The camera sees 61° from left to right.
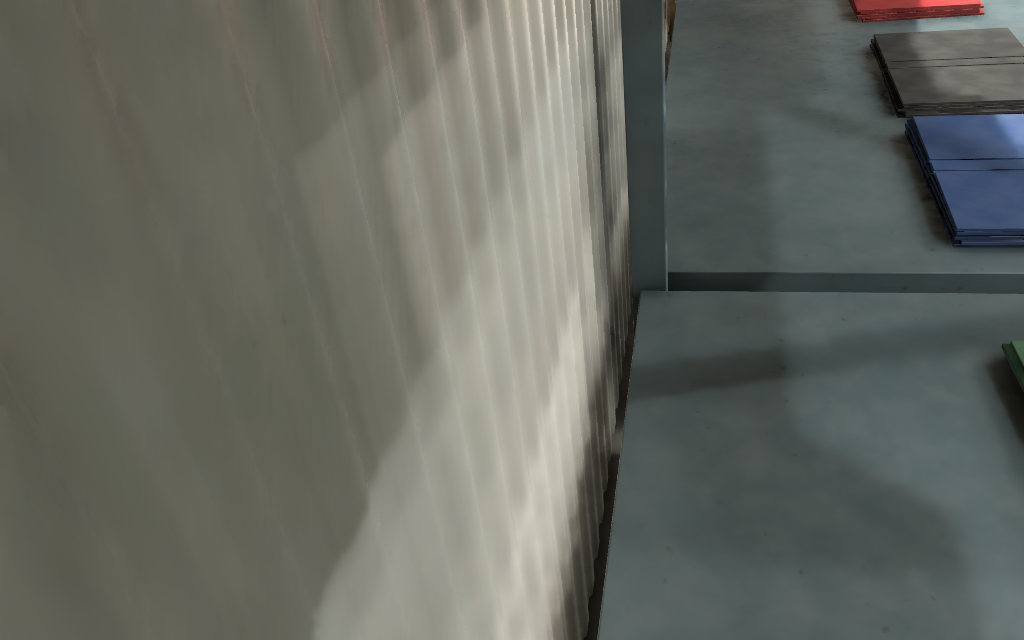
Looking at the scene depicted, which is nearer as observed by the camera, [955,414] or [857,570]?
[857,570]

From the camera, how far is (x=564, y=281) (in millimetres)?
696

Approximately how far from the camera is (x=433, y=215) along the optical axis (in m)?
0.37

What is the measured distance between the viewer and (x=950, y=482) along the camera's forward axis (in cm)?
71.9

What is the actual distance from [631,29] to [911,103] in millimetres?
666

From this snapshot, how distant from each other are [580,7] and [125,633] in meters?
0.69

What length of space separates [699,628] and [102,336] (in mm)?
562

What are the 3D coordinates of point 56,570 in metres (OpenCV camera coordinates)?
(-0.080, 0.044, 0.152)

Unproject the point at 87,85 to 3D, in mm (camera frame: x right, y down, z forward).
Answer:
(-78, -43, 158)

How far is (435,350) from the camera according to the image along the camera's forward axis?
1.196 feet

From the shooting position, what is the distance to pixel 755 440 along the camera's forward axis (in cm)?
78.5

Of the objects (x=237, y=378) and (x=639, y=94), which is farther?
(x=639, y=94)

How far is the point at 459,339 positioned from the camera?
0.41 metres

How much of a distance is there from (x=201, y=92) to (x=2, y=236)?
6.4 centimetres

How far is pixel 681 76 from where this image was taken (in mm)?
1560

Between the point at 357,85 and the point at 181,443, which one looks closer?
the point at 181,443

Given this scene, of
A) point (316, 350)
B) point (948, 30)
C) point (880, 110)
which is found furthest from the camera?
point (948, 30)

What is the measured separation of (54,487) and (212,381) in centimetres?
5.2

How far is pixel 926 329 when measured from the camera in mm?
888

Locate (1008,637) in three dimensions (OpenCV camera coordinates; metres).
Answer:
(0.346, 0.221, 0.600)

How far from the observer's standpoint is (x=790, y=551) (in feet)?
2.23

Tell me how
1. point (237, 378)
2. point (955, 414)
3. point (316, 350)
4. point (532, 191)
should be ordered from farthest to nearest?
1. point (955, 414)
2. point (532, 191)
3. point (316, 350)
4. point (237, 378)

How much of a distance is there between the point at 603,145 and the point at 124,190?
81.0 centimetres
